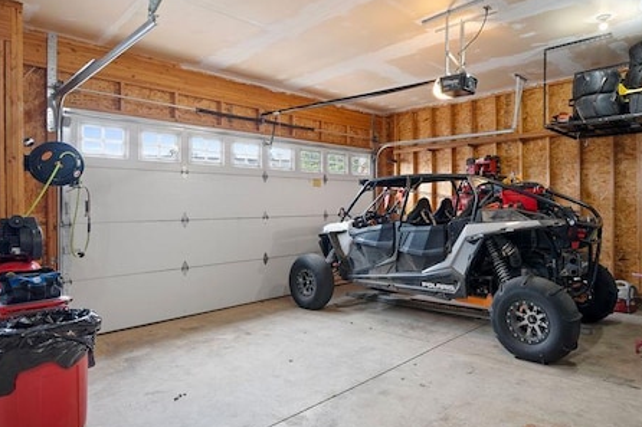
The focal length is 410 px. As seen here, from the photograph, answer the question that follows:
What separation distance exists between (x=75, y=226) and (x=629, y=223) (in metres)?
6.69

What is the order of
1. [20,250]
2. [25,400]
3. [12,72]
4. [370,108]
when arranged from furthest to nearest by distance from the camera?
[370,108], [12,72], [20,250], [25,400]

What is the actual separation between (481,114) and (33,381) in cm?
637

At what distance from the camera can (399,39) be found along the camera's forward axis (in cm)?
427

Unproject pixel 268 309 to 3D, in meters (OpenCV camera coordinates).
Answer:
(-0.66, 1.28, 5.53)

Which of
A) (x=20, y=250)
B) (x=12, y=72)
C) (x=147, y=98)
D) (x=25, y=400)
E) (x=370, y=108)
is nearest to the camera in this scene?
(x=25, y=400)

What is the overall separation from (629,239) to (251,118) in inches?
216

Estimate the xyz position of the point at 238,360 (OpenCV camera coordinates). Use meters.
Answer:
(-0.70, 1.29, 3.72)

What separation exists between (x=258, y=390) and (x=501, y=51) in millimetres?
4325

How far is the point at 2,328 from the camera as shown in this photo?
8.03 feet

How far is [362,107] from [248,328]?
4506 millimetres

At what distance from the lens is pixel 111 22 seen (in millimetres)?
4123

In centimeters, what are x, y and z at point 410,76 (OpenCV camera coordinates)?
(129, -193, 558)

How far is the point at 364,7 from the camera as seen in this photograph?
3600 millimetres

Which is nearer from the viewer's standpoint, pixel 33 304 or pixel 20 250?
pixel 33 304

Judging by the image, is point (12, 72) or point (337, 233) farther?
point (337, 233)

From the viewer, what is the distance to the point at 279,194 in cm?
634

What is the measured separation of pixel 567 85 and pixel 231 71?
15.5 ft

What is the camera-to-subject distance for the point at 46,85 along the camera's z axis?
4.41 metres

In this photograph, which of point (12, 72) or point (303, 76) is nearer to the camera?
point (12, 72)

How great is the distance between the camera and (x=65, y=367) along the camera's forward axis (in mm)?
2502

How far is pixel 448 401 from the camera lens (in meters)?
2.72

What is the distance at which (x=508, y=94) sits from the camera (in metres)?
6.10
